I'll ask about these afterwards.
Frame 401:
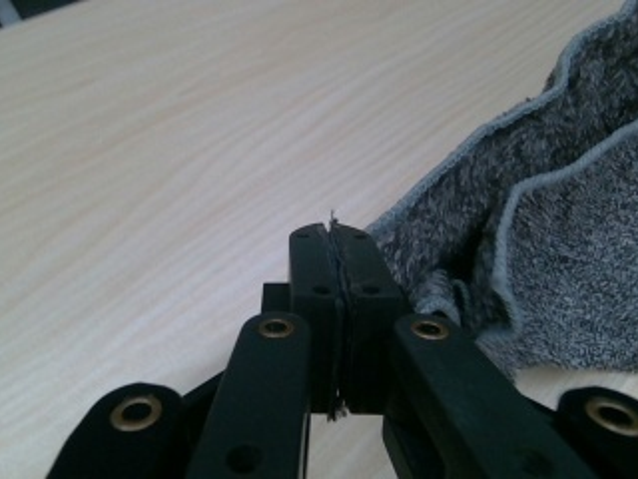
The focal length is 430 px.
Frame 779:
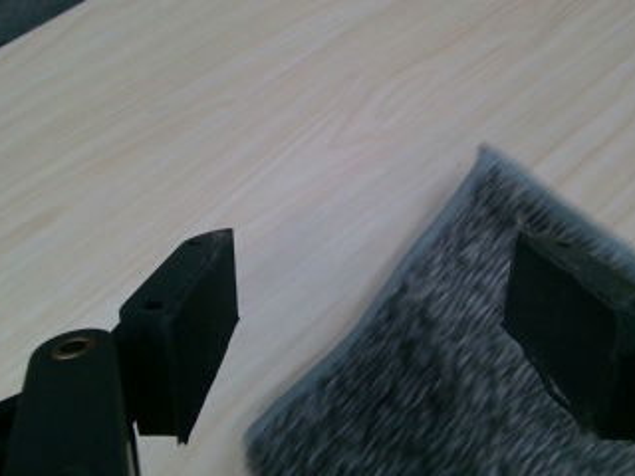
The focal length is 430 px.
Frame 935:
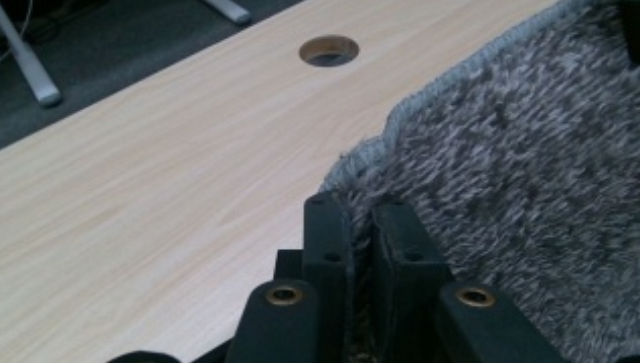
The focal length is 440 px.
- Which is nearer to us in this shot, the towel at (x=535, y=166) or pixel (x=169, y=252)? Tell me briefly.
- The towel at (x=535, y=166) is closest.
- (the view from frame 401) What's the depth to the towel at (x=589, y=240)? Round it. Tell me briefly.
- About 17 cm.
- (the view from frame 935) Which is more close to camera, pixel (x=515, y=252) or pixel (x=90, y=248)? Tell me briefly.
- I'd say pixel (x=515, y=252).
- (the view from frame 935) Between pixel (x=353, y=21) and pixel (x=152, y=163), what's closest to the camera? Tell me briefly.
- It's pixel (x=152, y=163).
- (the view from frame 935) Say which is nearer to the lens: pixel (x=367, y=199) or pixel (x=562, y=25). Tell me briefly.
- Pixel (x=367, y=199).
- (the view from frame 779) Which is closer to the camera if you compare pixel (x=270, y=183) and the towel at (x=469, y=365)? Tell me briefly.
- It looks like the towel at (x=469, y=365) is nearer.
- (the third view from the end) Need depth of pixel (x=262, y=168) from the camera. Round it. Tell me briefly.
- The camera is 26 cm from pixel (x=262, y=168).
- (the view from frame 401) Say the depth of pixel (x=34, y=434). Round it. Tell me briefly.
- 17 cm or so.
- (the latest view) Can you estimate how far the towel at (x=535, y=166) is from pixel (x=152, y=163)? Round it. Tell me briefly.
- Roughly 25 cm in a straight line.
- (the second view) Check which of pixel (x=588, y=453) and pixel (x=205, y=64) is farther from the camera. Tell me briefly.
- Farther: pixel (x=205, y=64)
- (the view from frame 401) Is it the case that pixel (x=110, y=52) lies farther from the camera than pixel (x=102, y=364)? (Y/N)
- Y
